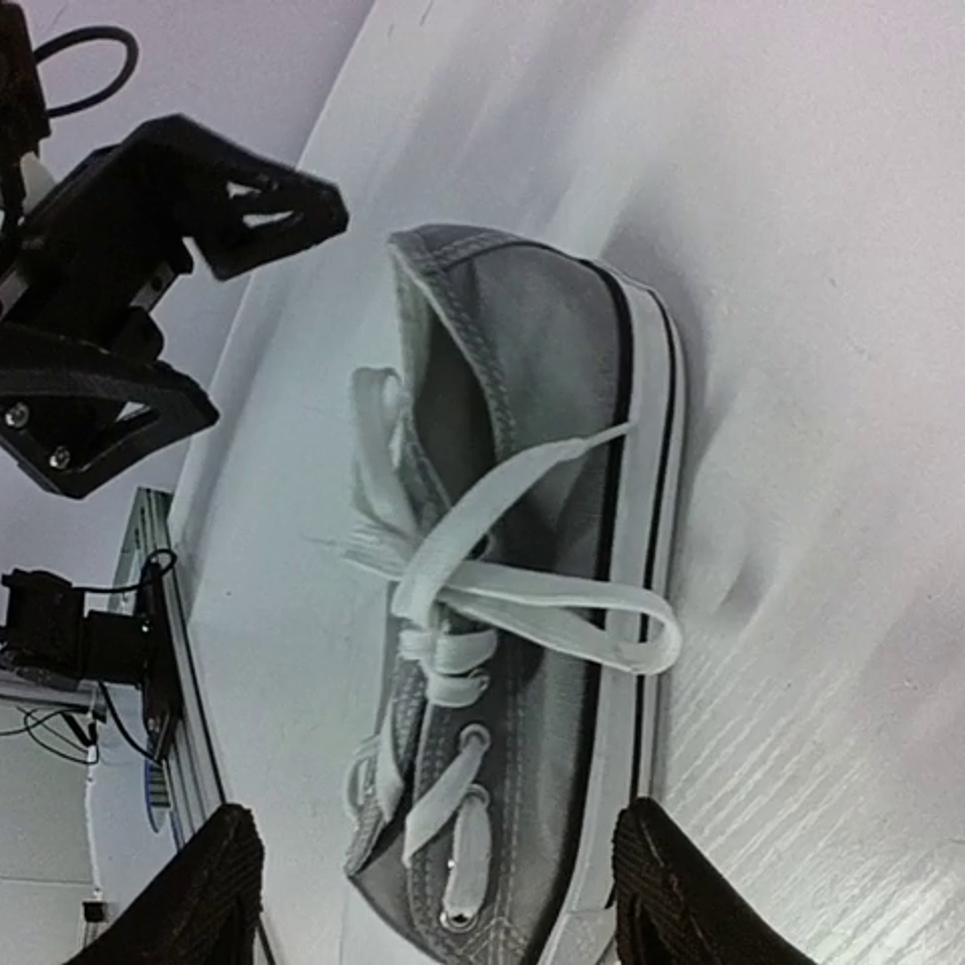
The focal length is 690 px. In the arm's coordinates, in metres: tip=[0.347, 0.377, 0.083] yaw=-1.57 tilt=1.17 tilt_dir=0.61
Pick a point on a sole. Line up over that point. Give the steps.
Sole: at (620, 779)
Spot straight below the gripper: (750, 783)
Error right in the image ≈ -0.027 m
Error up in the image ≈ 0.004 m
Image right, in the arm's axes = (cos(yaw), sin(yaw)) = (cos(-1.57), sin(-1.57)) = (0.001, -1.000)
Image up, in the arm's axes = (-sin(yaw), cos(yaw)) = (1.000, 0.001)
Move = error right × image right + error up × image up = -0.027 × (0.001, -1.000) + 0.004 × (1.000, 0.001) = (0.004, 0.027) m
Target = tip + move = (0.347, 0.377) + (0.004, 0.027) = (0.351, 0.404) m
Length of the move = √(0.004² + 0.027²) = 0.027 m
Lined up before the move (within 0.02 m)? 0.027 ≥ 0.02, so no
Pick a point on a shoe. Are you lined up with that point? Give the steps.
Shoe: at (547, 547)
Spot straight below the gripper: (750, 783)
Error right in the image ≈ -0.028 m
Error up in the image ≈ 0.060 m
Image right, in the arm's axes = (cos(yaw), sin(yaw)) = (cos(-1.57), sin(-1.57)) = (0.001, -1.000)
Image up, in the arm's axes = (-sin(yaw), cos(yaw)) = (1.000, 0.001)
Move = error right × image right + error up × image up = -0.028 × (0.001, -1.000) + 0.060 × (1.000, 0.001) = (0.060, 0.028) m
Target = tip + move = (0.347, 0.377) + (0.060, 0.028) = (0.407, 0.405) m
Length of the move = √(0.060² + 0.028²) = 0.066 m
Lined up (within 0.02 m)? 0.066 ≥ 0.02, so no
